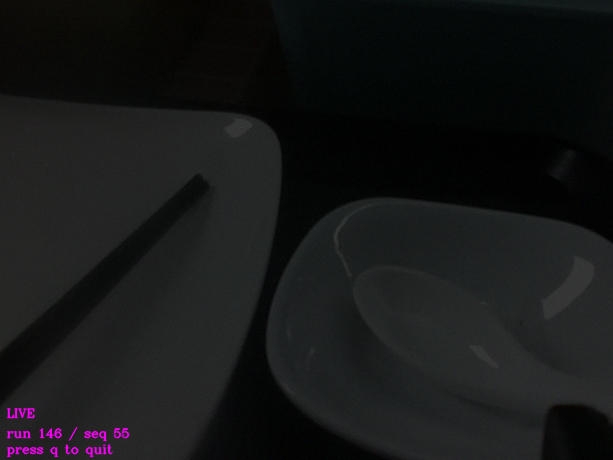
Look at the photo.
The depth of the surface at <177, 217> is 36.7 cm.
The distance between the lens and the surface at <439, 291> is 31.8 cm.
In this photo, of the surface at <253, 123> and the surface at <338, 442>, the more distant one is the surface at <253, 123>.
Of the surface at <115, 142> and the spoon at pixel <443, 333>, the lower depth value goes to the spoon at pixel <443, 333>.
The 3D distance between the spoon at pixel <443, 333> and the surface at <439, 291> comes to 1.9 cm.
